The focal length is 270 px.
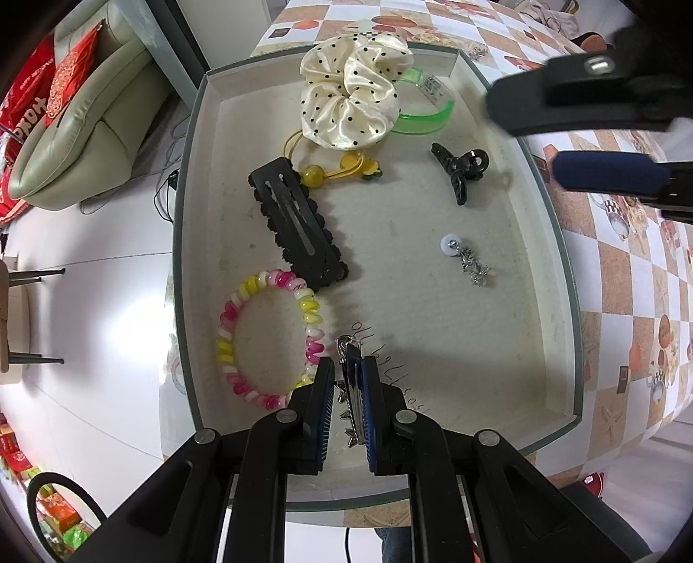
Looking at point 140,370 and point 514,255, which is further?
point 140,370

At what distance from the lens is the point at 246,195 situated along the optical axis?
151 millimetres

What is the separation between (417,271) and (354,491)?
123mm

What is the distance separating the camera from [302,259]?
13.7cm

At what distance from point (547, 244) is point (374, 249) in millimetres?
109

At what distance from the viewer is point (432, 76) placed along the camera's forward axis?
0.477ft

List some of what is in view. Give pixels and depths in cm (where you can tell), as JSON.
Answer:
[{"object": "yellow bead hair tie", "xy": [329, 173]}, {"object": "spiked metal hair clip", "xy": [350, 373], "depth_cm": 12.1}, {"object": "polka-dot scrunchie", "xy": [351, 100], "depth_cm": 12.2}, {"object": "green bangle", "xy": [427, 119]}, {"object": "spiral hair tie", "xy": [269, 338]}, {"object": "tray", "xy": [186, 243], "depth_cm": 12.2}]

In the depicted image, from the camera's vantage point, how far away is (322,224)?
0.14m

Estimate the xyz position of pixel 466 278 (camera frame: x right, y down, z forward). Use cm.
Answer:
(6.7, -1.0, 14.4)

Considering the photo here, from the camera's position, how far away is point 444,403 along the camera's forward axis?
13.6cm

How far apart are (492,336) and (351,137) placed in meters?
0.14

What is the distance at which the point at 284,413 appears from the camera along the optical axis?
0.255 feet

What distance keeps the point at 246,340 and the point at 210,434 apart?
75 mm

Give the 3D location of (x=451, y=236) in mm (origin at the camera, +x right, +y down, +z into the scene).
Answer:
(59, -35, 144)

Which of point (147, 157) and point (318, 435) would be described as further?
point (147, 157)

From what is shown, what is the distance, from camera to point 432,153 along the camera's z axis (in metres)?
0.15

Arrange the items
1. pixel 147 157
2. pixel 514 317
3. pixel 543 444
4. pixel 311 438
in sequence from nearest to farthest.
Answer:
pixel 311 438
pixel 543 444
pixel 514 317
pixel 147 157

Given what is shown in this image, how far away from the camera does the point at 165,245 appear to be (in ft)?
2.43
